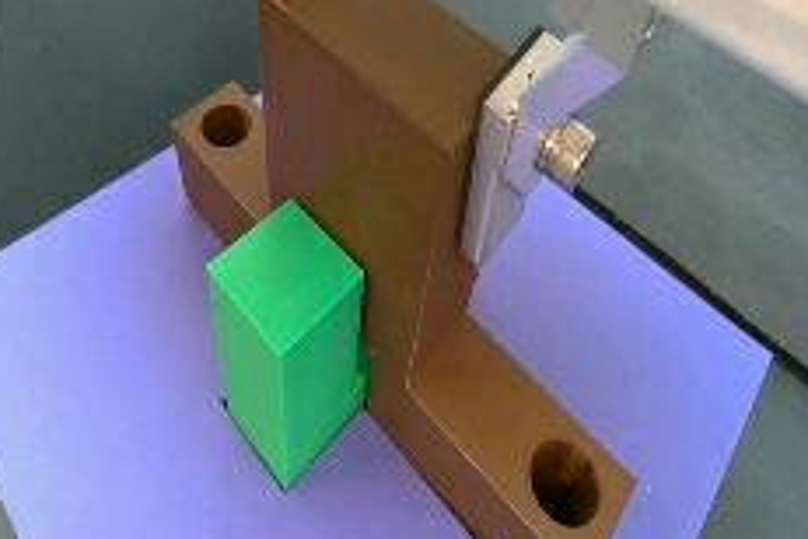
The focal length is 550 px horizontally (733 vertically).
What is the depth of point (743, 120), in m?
0.291
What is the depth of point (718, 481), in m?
0.182
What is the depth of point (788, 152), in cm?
28.0
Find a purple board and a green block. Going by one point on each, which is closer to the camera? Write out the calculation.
Purple board: at (78, 358), depth ≈ 18.7 cm
Green block: at (285, 295), depth ≈ 14.2 cm
Comparison: 14.2 < 18.7
Closer to the camera: green block
